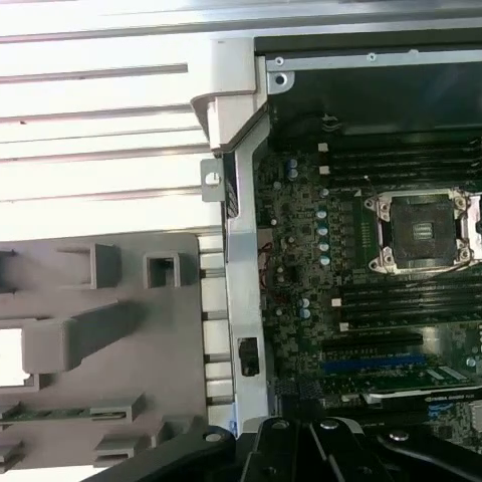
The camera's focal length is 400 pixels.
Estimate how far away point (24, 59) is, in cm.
37.6
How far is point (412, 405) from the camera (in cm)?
28.8
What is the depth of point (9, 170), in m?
0.372
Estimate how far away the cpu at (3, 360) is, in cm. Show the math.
Real size ≈ 4.9 cm
Opposite edges: (2, 330), (5, 386)
Size in the image = √((5 - 2)² + (386 - 330)²) = 56 px
Distance from the camera = focal length · real size / size in the image = 400 · 4.9 / 56 = 35.0 cm
